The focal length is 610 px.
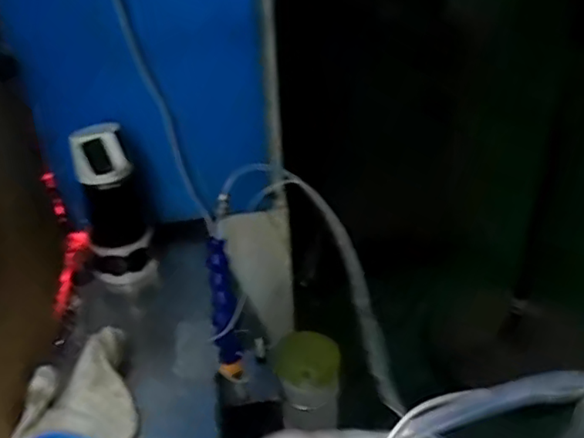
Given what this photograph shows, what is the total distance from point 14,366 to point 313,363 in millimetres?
313

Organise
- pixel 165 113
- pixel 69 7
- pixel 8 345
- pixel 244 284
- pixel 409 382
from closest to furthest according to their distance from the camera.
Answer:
pixel 8 345, pixel 69 7, pixel 165 113, pixel 244 284, pixel 409 382

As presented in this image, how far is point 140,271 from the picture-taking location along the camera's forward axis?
79.2 cm

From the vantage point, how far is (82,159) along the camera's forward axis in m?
0.69

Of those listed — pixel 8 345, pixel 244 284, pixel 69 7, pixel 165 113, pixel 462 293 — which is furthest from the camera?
pixel 462 293

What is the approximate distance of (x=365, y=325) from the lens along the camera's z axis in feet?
1.87

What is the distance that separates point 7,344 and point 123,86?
32.4 centimetres

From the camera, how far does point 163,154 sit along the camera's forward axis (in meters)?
0.80

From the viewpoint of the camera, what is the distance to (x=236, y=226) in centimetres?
85.5

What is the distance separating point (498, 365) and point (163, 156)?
1.14m

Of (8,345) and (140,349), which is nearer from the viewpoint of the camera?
(8,345)

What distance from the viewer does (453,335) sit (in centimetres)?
160.7

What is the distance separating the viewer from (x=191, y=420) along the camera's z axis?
0.62 metres

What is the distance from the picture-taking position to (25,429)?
0.58 m

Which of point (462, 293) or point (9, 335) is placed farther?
point (462, 293)

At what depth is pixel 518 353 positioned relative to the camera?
1.63 metres

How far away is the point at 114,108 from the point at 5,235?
0.21 m

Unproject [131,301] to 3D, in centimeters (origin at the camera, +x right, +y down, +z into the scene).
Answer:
(-20.7, 10.7, 78.8)

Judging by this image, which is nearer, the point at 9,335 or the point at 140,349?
the point at 9,335

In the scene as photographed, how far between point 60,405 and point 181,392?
0.12 m

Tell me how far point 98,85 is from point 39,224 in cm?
18.8

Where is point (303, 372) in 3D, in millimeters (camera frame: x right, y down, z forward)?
(13, 174, 693)

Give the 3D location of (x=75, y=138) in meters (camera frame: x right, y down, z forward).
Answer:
(-0.244, -0.091, 0.687)
